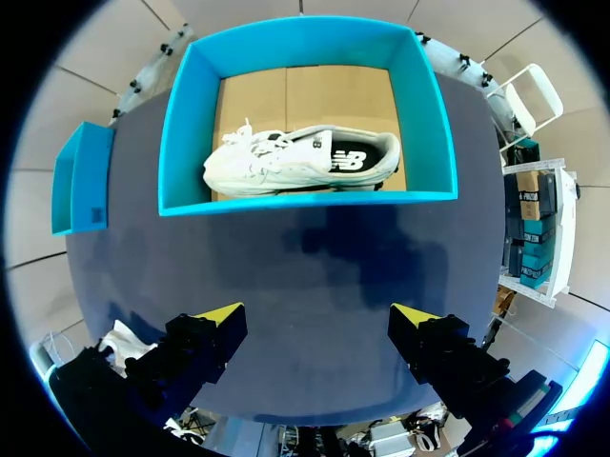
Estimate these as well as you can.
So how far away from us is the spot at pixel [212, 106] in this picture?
28.9 centimetres.

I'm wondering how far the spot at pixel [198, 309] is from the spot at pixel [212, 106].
41.9 centimetres.

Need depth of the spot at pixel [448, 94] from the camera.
30.6 centimetres.

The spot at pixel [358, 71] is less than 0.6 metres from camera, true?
Yes.

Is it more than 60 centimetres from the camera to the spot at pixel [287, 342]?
No.

